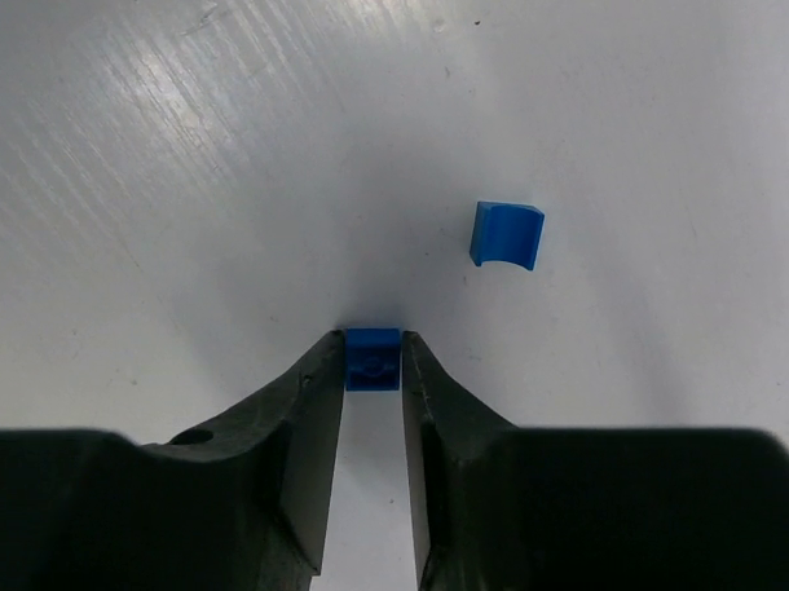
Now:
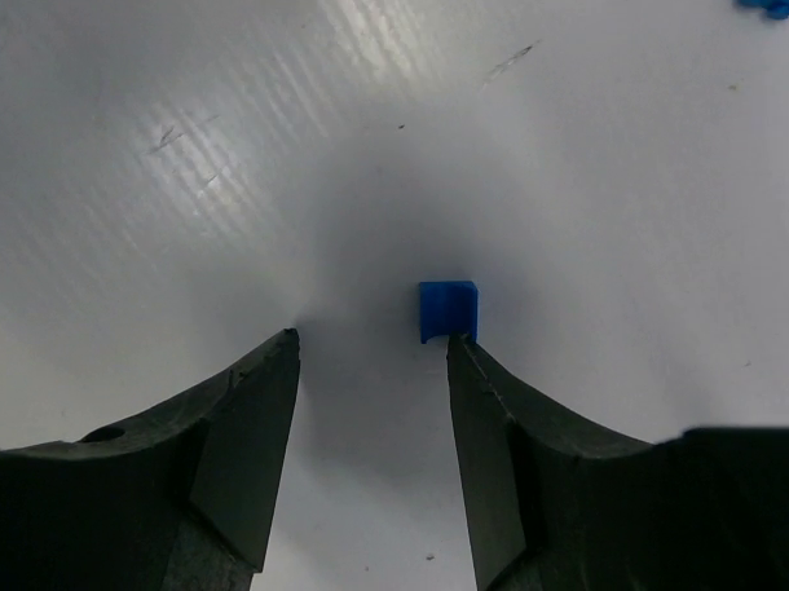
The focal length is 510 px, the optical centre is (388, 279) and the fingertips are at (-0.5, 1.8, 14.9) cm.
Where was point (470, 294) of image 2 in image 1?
[532, 216]
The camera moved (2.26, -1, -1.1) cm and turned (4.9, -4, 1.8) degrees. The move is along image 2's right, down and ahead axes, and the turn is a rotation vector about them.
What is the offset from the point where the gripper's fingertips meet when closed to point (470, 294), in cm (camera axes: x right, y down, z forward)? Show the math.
Match in image 1: (532, 216)
Lens distortion: small
Corrected for the turn = (532, 216) rotated by (-4.9, 4, -1.8) degrees = (569, 254)
Disparity in x = 569 - 470 = 99 px
Pixels from centre = 569 - 388 = 181 px
Depth = (focal length * move right - pixels from centre * move ahead) / disparity = (510 * 2.26 - 181 * (-1.1)) / 99 = (1152.6 - (-199.1)) / 99 = 1351.7 / 99 = 13.7 cm
Right of the camera = (x - centre x) * depth / focal length = (470 - 388) * 13.7 / 510 = 2.2 cm
Down from the camera = (y - centre y) * depth / focal length = (294 - 279) * 13.7 / 510 = 0.4 cm
Offset = (right, down, depth) - fingertips = (2.2, 0.4, 13.7) - (-0.5, 1.8, 14.9) = (2.7, -1.4, -1.2) cm
Is that point where the fingertips would close? no
